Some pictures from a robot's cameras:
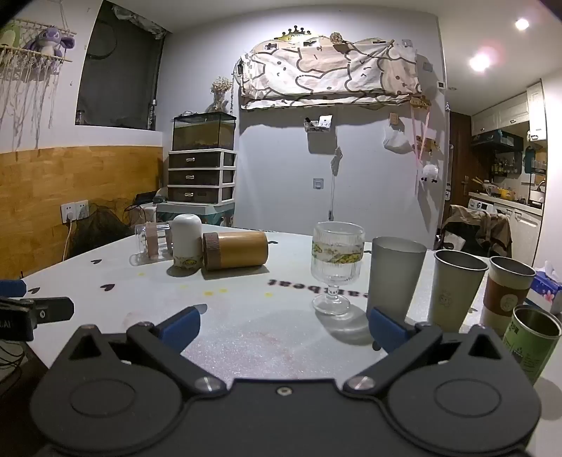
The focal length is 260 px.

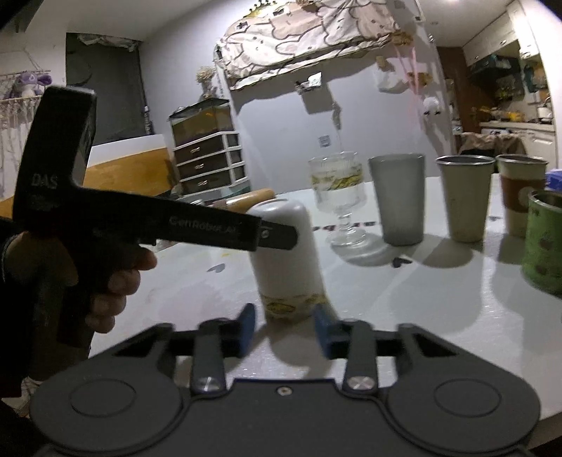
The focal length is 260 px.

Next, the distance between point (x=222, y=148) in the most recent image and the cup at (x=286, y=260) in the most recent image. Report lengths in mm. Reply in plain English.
They're about 1166mm apart.
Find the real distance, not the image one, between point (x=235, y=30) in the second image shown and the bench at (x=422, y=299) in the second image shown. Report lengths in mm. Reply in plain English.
roughly 1575mm
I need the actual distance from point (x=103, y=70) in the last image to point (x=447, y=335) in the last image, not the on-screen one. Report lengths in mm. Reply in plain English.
My estimate is 1928mm.
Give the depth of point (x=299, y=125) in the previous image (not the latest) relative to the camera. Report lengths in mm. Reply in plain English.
It's about 1252mm away.
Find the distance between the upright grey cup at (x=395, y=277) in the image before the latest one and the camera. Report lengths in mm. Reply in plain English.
Somewhere near 307mm.
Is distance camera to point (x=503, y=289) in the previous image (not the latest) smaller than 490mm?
yes
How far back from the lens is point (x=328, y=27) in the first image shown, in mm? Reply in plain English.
I'd estimate 1051mm.
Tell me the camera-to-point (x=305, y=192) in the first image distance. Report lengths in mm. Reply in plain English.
It's about 1343mm away.
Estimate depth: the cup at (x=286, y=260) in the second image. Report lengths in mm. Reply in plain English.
195mm or so.
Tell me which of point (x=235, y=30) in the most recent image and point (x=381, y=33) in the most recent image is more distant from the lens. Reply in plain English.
Point (x=235, y=30) in the most recent image, I'd say.
